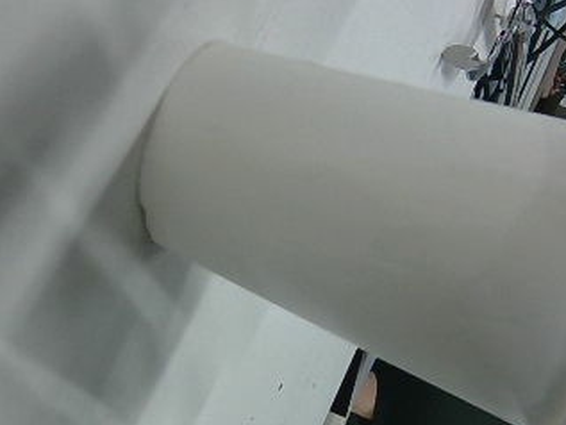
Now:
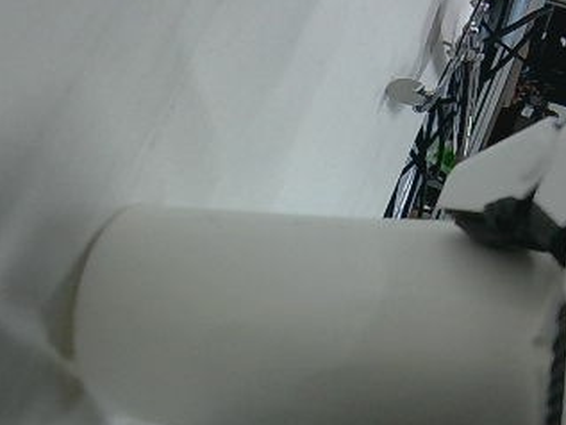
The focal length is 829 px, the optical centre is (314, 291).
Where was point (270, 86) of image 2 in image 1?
[343, 33]
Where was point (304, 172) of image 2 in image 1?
hidden
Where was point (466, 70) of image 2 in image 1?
[516, 44]
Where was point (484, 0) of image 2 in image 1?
out of view
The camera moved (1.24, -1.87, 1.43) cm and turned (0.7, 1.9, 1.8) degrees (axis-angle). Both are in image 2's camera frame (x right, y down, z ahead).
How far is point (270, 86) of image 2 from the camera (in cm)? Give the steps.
Match in image 1: (343, 33)
Lens distortion: small
With the camera's turn undone = (343, 33) rotated by (-0.7, -1.9, -1.8) degrees = (308, 44)
Parallax in y = 44 - 86 = -42 px
Pixels from centre = 44 - 291 = -247 px
Depth = (focal length * move down - pixels from centre * move ahead) / parallax = (829 * (-1.87) - (-247) * 1.43) / (-42) = (-1550.23 - (-353.21)) / (-42) = -1197.02 / (-42) = 28.5 cm
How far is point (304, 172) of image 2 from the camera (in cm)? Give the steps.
Match in image 1: hidden, so can't triangulate
Estimated depth: about 35.3 cm
